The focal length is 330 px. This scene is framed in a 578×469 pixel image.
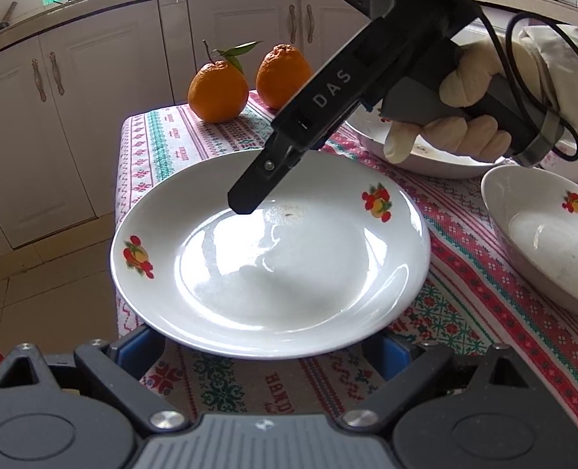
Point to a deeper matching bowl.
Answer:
(555, 258)

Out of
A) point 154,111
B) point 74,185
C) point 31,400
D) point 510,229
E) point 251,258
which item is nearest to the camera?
point 31,400

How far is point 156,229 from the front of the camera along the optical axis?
18.5 cm

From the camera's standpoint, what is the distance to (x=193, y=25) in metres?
0.825

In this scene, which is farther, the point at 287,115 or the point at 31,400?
the point at 287,115

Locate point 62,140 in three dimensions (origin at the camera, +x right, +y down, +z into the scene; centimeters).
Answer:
(-69.9, -30.4, 82.1)

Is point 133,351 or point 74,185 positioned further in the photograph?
point 74,185

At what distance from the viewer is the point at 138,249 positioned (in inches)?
6.63

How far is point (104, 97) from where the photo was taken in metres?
0.821

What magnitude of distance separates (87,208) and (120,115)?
0.349 meters

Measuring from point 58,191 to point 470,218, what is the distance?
3.726 feet

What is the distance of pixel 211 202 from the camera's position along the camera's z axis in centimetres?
21.4

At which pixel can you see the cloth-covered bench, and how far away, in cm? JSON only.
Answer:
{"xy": [467, 284], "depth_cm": 18.2}

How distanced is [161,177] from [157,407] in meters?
0.260

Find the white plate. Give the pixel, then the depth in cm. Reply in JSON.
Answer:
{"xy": [272, 258], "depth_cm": 18.6}

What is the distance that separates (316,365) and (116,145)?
1.025m

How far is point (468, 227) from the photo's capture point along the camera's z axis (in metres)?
0.227

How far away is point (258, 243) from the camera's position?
0.194m

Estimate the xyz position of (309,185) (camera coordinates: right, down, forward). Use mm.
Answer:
(15, -34, 228)

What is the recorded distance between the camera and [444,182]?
283 mm
